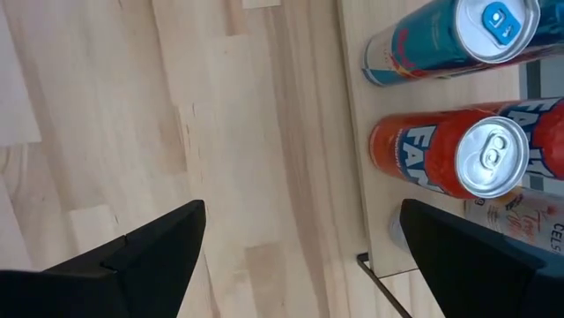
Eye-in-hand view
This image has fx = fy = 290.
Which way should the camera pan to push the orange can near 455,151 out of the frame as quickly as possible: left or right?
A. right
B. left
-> B. left
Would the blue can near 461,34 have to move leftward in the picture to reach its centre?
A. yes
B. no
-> A. yes
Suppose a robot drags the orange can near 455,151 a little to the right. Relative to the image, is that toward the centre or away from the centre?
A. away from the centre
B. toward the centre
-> A. away from the centre
